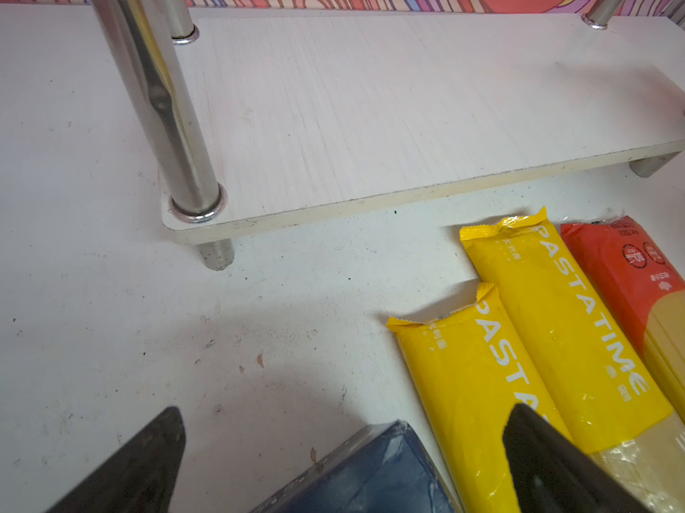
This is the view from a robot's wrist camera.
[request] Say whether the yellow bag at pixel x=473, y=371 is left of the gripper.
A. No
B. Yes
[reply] A.
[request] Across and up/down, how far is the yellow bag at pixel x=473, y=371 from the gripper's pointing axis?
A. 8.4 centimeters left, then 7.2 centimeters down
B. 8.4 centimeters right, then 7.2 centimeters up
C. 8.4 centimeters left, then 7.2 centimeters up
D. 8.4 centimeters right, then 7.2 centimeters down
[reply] D.
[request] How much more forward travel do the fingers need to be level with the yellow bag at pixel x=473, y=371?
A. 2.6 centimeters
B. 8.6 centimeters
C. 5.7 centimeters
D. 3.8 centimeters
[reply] B.
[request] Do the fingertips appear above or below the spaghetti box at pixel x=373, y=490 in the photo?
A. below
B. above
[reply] B.
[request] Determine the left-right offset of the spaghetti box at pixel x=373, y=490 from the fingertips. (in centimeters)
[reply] 1.3 centimeters right.
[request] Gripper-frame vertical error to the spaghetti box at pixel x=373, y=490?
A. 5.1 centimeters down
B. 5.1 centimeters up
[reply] A.
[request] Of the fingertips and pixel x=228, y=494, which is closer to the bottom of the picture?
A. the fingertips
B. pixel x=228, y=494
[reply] B.
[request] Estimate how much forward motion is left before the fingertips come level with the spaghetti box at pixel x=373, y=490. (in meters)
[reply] 0.012 meters.
